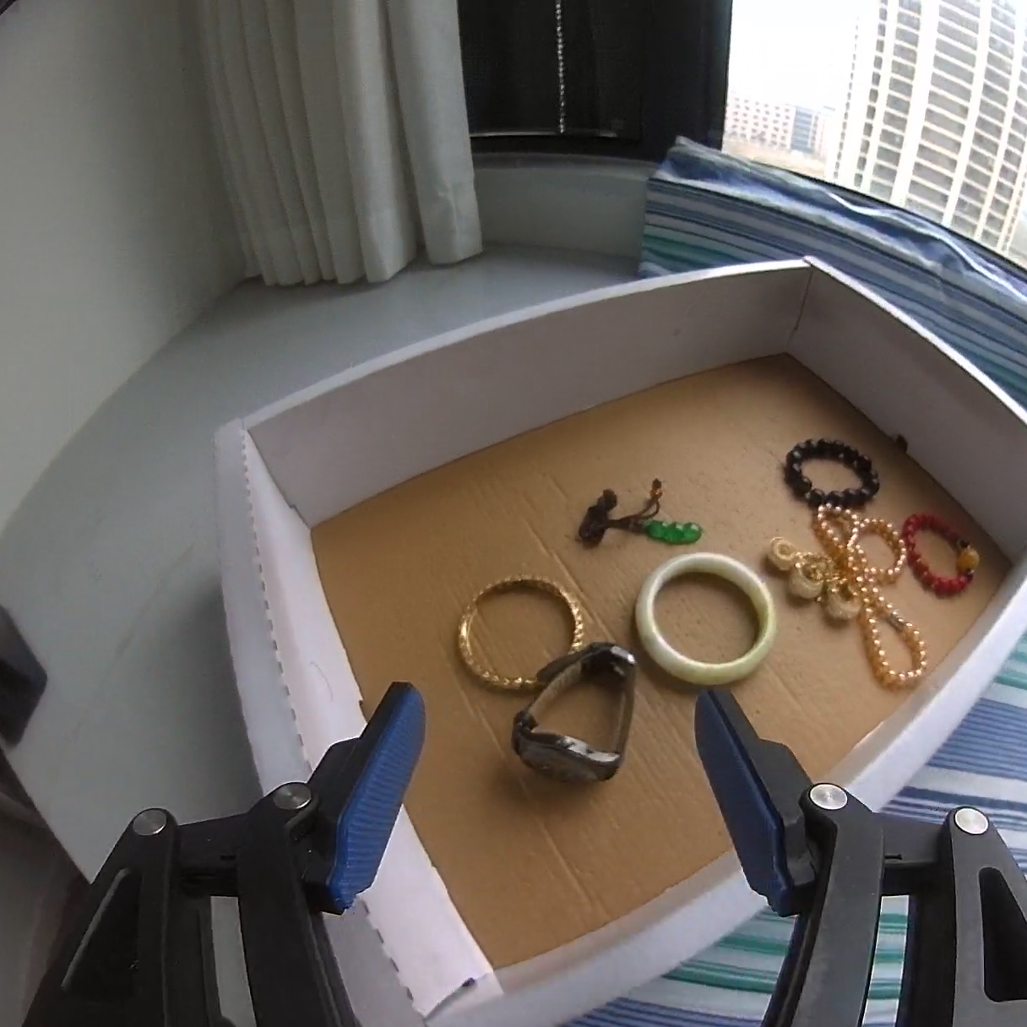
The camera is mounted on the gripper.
At a constant speed, which of the green pendant or the black-strap watch would the camera reach sooner if heading straight for it?
Answer:
The black-strap watch
Using screen coordinates where y increases downward, is the dy needed to move a cursor from the black-strap watch to the green pendant negative or positive?
Answer:
Negative
Scanning upward from the bottom edge of the image, which of the green pendant or the black-strap watch do you hit last?
Answer:
The green pendant
